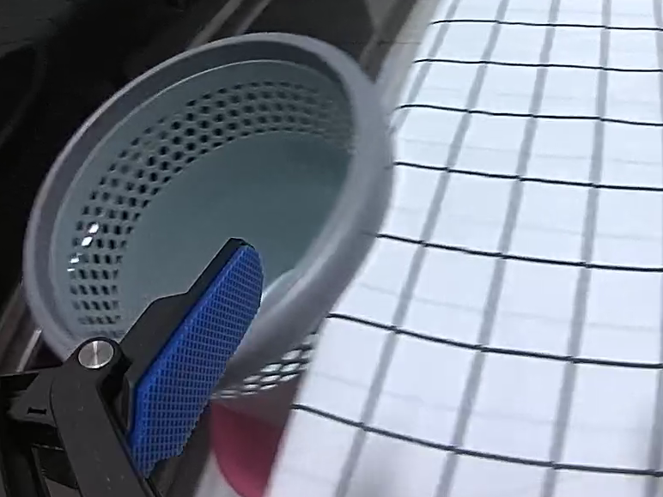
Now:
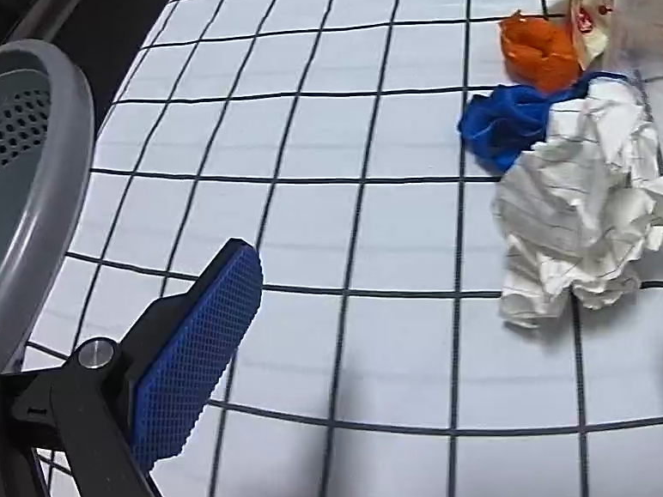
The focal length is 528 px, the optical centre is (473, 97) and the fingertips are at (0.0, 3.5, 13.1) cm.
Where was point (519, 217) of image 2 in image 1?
out of view
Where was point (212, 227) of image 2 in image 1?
[545, 219]
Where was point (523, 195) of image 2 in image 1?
out of view
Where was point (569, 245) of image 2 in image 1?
out of view
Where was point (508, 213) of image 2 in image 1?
out of view
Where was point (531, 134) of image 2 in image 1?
out of view
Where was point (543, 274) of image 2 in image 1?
out of view
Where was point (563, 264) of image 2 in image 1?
out of view
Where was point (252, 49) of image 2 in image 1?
[542, 76]
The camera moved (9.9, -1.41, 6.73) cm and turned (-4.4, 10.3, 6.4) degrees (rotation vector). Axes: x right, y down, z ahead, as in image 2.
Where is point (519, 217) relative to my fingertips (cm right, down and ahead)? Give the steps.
Match in image 1: out of view, so can't triangulate
Estimated depth ≈ 14.4 cm
Right of the camera = (x - centre x) × depth / focal length = (519 - 473) × 14.4 / 528 = 1.3 cm
Down from the camera = (y - centre y) × depth / focal length = (217 - 97) × 14.4 / 528 = 3.3 cm
Offset = (right, down, depth) - fingertips = (1.3, 3.3, 14.4) - (0.0, 3.5, 13.1) = (1.3, -0.2, 1.3) cm
Between the fingers? maybe
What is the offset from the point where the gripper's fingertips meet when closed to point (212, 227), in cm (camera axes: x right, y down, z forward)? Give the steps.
Match in image 1: (545, 219)
Lens distortion: too large to triangulate
Estimated depth ≈ 19.1 cm
Right of the camera ≈ -10.6 cm
Down from the camera ≈ 5.3 cm
Offset = (right, down, depth) - fingertips = (-10.6, 5.3, 19.1) - (0.0, 3.5, 13.1) = (-10.6, 1.8, 6.0) cm
Between the fingers? no
